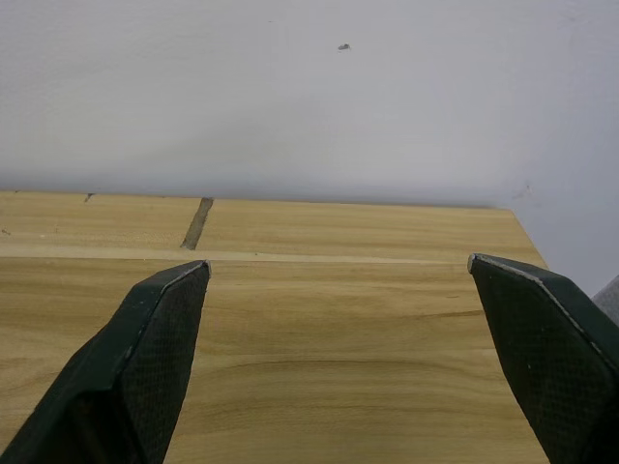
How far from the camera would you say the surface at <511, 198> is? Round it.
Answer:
13 inches
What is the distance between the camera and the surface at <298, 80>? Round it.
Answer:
9 inches
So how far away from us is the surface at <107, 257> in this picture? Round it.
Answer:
8 inches
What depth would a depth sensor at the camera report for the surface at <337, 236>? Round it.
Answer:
10 inches
